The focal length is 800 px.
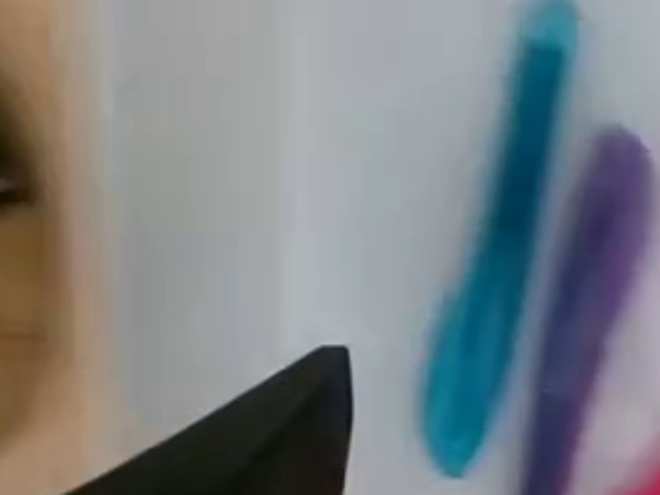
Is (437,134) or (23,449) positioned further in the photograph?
(23,449)

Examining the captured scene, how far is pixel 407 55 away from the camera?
13.7cm

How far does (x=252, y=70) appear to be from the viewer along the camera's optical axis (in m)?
0.146

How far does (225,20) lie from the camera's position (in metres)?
0.146

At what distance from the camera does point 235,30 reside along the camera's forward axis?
0.477 feet

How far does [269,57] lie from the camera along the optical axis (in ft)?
0.474

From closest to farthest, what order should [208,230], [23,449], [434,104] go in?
[434,104], [208,230], [23,449]

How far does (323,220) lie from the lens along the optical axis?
150mm

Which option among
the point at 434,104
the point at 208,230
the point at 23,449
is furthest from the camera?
the point at 23,449

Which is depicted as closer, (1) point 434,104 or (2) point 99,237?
(1) point 434,104

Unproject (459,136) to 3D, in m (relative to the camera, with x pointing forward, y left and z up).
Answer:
(0.138, -0.023, 0.019)

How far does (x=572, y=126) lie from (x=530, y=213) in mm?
17

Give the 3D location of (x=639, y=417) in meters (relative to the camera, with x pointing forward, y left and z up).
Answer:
(0.142, -0.058, -0.032)

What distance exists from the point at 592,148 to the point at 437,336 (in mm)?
45

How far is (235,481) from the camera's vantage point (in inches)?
2.79

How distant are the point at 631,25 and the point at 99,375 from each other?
12.5 centimetres

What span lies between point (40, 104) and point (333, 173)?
58mm

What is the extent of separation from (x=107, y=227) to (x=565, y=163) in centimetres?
8.9

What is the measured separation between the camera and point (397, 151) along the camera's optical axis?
0.142m

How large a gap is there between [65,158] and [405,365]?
76 mm

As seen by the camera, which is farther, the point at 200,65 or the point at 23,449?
the point at 23,449

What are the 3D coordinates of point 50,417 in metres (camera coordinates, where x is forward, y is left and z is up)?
(0.183, 0.058, -0.036)

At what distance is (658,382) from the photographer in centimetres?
13.9
